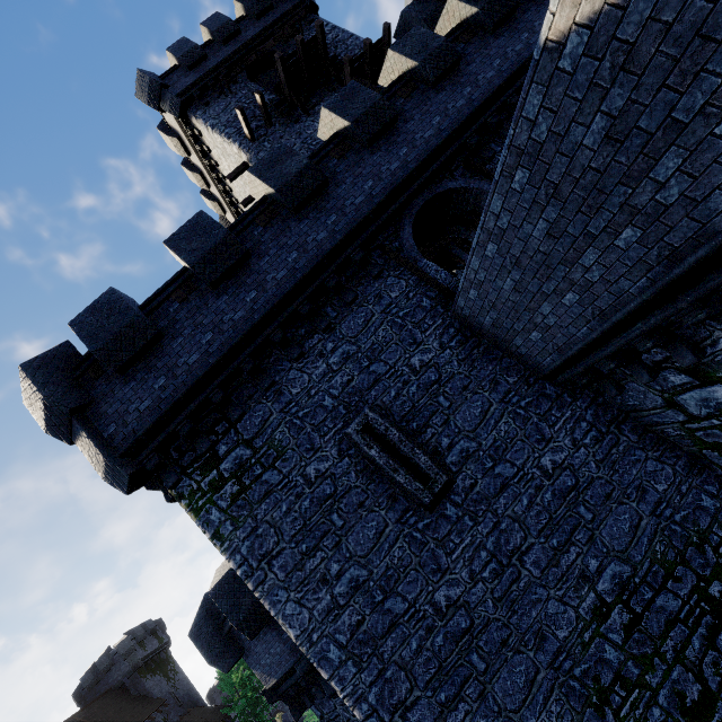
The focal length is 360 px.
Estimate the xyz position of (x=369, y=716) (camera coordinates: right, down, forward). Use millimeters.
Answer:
(156, 6547, 6641)

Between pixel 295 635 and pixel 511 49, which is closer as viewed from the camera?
pixel 295 635

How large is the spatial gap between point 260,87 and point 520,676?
25.1 meters

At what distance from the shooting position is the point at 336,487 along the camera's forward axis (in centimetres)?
792

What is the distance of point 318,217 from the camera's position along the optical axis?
386 inches

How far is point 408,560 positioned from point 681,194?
718cm

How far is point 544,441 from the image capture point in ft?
25.8

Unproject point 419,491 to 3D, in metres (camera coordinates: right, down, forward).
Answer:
(1.21, 2.72, 7.53)

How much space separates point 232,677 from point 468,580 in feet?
172

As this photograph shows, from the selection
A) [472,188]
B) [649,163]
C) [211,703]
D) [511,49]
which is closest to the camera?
[649,163]

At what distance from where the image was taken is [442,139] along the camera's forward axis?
33.6 ft

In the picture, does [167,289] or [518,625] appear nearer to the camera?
[518,625]

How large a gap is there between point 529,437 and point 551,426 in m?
0.53

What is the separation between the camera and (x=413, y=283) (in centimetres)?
942

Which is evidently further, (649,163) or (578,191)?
(578,191)

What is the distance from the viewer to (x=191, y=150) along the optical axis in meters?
21.9

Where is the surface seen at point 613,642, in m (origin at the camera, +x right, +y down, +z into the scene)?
(4.62, 5.16, 6.62)

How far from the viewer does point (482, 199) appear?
1041cm

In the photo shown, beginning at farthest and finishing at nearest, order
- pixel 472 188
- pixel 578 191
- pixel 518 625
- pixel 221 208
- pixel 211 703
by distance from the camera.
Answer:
pixel 211 703, pixel 221 208, pixel 472 188, pixel 518 625, pixel 578 191

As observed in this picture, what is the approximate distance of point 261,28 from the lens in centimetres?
2012

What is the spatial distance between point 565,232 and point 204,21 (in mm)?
25477

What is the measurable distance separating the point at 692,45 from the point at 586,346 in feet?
14.3

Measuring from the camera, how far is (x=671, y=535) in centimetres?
709
